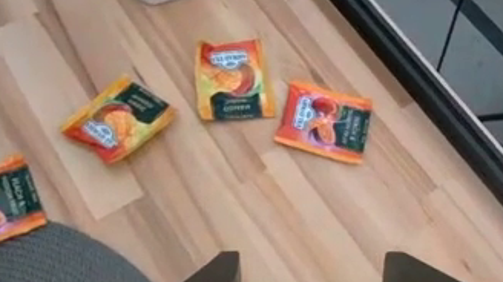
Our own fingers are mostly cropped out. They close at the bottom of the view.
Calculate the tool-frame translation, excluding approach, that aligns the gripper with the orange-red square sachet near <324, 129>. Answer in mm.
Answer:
Right 36 mm / down 48 mm.
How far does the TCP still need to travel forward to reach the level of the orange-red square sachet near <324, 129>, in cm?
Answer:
32.2 cm.
